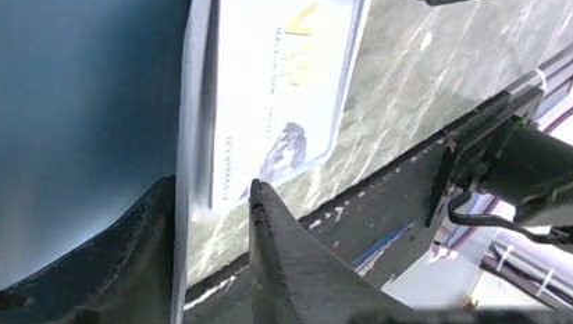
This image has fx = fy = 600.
Query: Depth of the point at (429, 203) from the viewer?
(A) 807 millimeters (B) 440 millimeters
Result: (B)
Query: Pick the nearer of the point at (497, 239) and the point at (548, 74).
(A) the point at (548, 74) (B) the point at (497, 239)
Result: (A)
Query: In this photo, does the point at (174, 234) lie less than 80 millimeters from the point the shot was taken from?
(A) No (B) Yes
Result: (A)
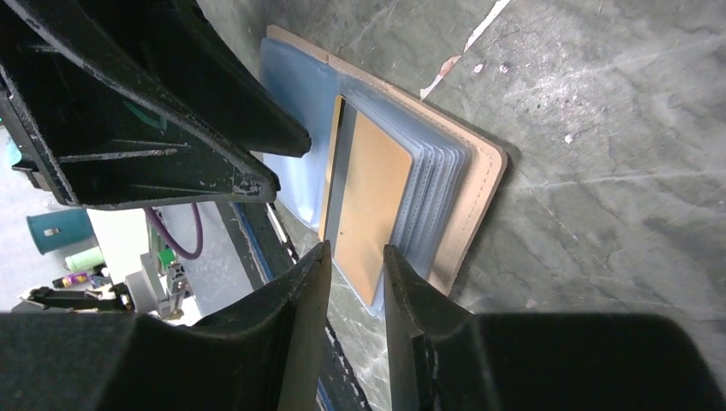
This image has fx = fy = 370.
Query: Depth of the point at (459, 177) from the viewer?
(A) 240 millimeters (B) 130 millimeters (C) 71 millimeters (D) 443 millimeters
Result: (B)
Query: Pick the nearer of the point at (318, 135) and the point at (287, 361).
(A) the point at (318, 135) (B) the point at (287, 361)
Result: (B)
Query: In this photo, does the point at (504, 148) lie less than 200 millimeters from the point the shot was taken from?
(A) No (B) Yes
Result: (B)
